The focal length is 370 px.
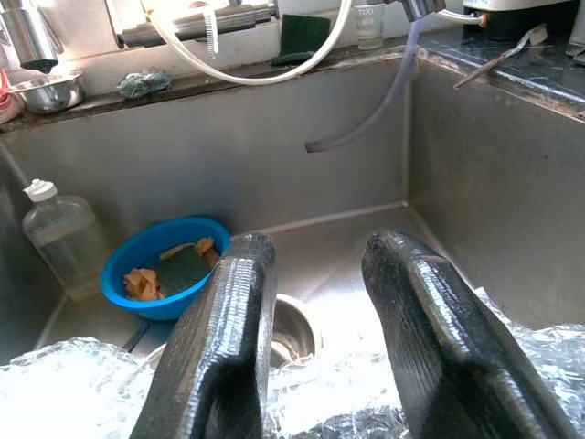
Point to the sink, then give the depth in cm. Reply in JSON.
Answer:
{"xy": [366, 137], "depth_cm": 48.7}

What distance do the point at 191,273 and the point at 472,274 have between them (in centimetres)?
33.7

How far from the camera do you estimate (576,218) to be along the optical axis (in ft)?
0.815

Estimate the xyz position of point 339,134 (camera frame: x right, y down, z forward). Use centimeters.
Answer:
(5.9, -11.3, 48.1)

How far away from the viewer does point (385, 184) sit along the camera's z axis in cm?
52.7

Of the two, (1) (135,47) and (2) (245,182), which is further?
(2) (245,182)

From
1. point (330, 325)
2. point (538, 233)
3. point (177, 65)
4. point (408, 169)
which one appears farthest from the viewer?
point (408, 169)

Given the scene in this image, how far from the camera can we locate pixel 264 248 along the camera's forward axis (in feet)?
0.276

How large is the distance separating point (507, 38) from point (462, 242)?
222 mm

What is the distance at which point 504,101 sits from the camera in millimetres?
293

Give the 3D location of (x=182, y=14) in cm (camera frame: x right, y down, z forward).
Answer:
(-12.7, -23.2, 40.6)

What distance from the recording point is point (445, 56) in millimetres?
381

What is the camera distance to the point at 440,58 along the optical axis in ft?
1.264

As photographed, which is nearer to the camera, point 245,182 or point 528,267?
point 528,267

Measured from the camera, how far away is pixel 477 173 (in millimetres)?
352

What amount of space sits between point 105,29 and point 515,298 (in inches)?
21.10

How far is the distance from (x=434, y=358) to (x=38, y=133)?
0.514 meters

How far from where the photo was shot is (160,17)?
395mm
